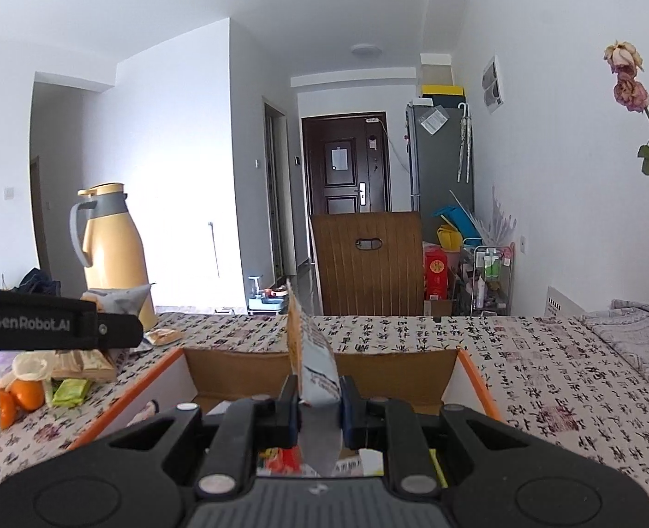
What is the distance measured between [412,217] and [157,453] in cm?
122.3

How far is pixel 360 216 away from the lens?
120.9cm

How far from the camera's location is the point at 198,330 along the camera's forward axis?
2.075 ft

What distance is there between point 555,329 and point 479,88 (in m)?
2.367

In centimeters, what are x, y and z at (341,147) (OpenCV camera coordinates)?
(24.1, -164.3, 465.0)

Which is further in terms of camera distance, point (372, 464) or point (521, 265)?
point (521, 265)

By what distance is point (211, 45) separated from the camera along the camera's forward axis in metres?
2.488

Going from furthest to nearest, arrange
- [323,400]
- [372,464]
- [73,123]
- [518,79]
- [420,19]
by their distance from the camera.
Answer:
[73,123], [420,19], [518,79], [372,464], [323,400]

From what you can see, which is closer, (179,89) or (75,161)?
(179,89)

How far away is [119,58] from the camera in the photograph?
2.621 m

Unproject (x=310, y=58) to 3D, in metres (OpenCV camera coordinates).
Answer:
(-0.161, -2.495, 3.626)

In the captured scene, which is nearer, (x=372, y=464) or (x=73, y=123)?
(x=372, y=464)

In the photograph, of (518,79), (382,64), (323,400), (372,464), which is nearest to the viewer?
(323,400)

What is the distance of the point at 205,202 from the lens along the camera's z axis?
2773mm

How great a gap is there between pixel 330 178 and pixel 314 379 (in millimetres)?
4816

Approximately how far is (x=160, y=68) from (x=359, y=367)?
3386mm

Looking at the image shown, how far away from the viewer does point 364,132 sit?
455.1 centimetres

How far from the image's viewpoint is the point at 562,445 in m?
0.248

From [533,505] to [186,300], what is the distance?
322.9cm

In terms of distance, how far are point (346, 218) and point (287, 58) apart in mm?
3344

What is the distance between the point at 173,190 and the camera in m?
2.803

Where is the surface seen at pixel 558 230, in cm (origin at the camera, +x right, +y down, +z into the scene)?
(101.4, -17.4, 124.0)

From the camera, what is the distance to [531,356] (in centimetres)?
43.9
